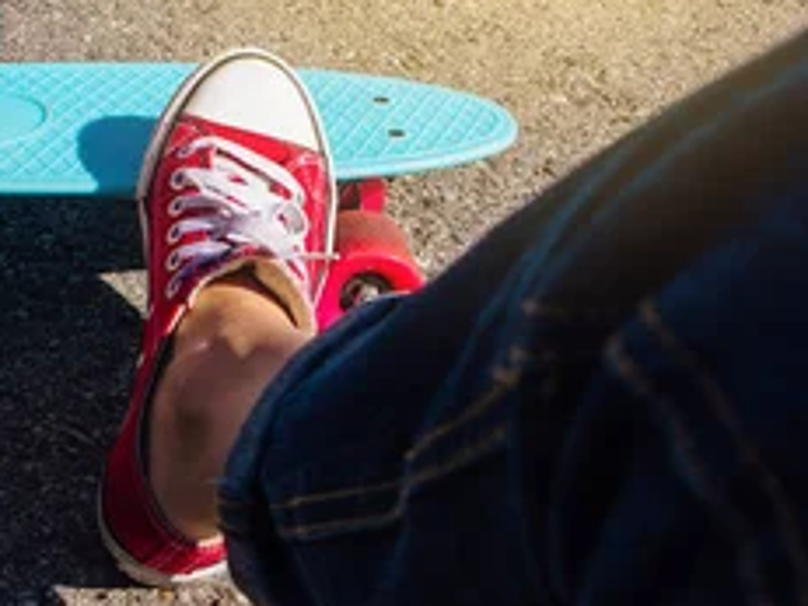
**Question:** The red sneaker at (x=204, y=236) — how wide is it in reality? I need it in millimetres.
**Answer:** 82

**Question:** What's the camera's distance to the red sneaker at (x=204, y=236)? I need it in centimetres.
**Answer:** 89.9

